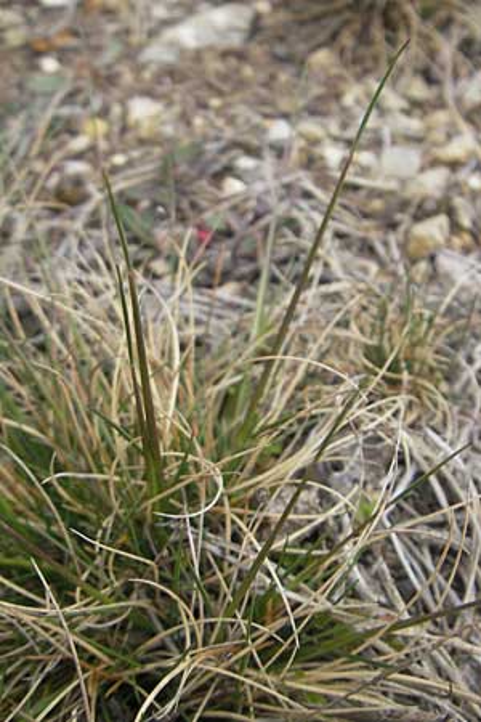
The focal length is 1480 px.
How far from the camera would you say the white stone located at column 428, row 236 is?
21.7 in.
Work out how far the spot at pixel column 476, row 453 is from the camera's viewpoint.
19.1 in.
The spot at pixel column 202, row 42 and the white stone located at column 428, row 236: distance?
6.1 in.
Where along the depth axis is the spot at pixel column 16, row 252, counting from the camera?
20.9 in.
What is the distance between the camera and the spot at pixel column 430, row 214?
22.5 in.
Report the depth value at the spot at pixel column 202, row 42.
25.3 in.
